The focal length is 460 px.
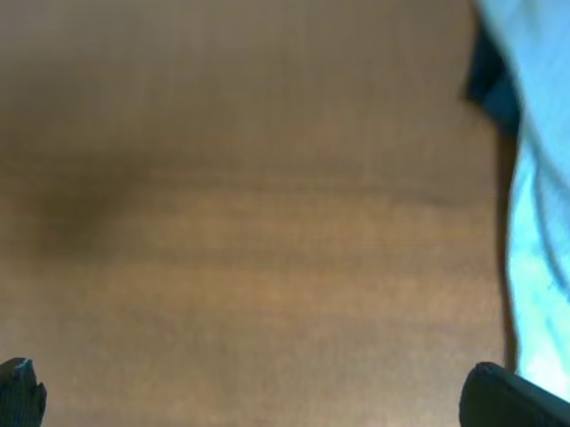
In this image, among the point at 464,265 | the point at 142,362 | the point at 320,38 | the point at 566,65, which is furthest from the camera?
the point at 320,38

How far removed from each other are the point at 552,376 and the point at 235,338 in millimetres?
234

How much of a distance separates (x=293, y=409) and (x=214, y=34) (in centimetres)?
37.3

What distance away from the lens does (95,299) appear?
376mm

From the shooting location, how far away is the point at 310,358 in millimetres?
359

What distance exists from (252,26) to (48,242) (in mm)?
300

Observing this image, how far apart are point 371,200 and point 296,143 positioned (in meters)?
0.09

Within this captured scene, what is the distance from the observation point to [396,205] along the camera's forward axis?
0.41 metres

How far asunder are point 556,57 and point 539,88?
0.133 ft

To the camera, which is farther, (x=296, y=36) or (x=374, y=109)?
(x=296, y=36)

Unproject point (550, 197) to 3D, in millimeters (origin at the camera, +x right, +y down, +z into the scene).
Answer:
(211, -13, 381)

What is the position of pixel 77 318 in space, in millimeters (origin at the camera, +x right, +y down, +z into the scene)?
(-173, 88, 370)

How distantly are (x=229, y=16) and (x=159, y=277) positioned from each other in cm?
29.3

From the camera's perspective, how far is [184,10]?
1.626ft

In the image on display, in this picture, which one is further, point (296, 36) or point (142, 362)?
point (296, 36)

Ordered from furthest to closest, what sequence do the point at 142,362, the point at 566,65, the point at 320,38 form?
the point at 320,38, the point at 566,65, the point at 142,362

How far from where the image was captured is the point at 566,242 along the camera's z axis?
0.37 meters

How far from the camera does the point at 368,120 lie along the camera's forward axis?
0.44 m

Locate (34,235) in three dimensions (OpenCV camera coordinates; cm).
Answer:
(-22.6, 2.0, 39.7)

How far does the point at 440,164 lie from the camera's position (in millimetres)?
421

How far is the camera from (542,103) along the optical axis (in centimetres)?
39.7

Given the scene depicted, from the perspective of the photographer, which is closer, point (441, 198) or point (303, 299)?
point (303, 299)

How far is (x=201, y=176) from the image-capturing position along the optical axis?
16.46 inches
